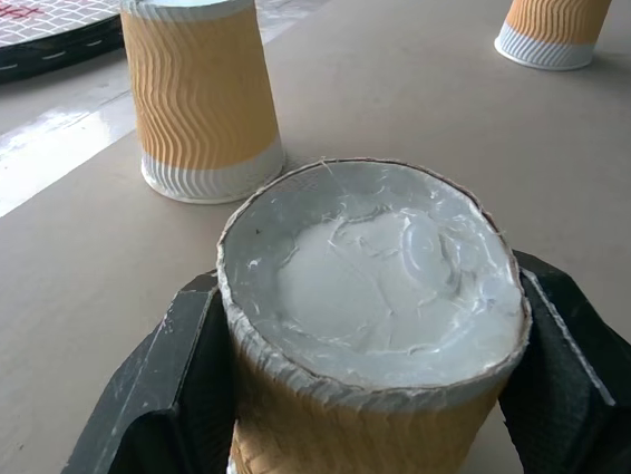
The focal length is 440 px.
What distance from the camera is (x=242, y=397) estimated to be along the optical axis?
0.078 metres

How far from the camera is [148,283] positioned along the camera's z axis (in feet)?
0.567

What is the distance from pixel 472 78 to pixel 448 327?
11.16 inches

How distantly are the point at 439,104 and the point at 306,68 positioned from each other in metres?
0.096

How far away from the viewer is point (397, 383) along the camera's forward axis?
0.203 feet

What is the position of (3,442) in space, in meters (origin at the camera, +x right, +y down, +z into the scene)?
(-0.092, 0.061, 0.127)

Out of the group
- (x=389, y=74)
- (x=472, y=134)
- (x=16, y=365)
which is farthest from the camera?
(x=389, y=74)

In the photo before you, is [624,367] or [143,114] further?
[143,114]

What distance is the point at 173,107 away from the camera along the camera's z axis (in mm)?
184

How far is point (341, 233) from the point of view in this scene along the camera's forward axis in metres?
0.086

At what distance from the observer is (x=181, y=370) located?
2.50 inches

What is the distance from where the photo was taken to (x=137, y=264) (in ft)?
0.587

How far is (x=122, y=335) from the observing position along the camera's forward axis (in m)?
0.155

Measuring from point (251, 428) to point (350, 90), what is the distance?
25.0 cm

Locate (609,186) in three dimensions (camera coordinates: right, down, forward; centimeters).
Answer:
(15.4, -2.6, 22.9)

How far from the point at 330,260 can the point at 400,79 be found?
0.254 meters

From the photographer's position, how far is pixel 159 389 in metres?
0.061

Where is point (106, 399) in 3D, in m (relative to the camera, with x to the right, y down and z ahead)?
(-0.030, 0.023, 0.062)

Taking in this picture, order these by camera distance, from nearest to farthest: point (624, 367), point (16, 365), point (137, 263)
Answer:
point (624, 367) → point (16, 365) → point (137, 263)

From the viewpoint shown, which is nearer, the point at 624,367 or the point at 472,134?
the point at 624,367

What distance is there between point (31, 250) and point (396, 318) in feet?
0.558

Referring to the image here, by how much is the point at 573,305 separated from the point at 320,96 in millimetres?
238
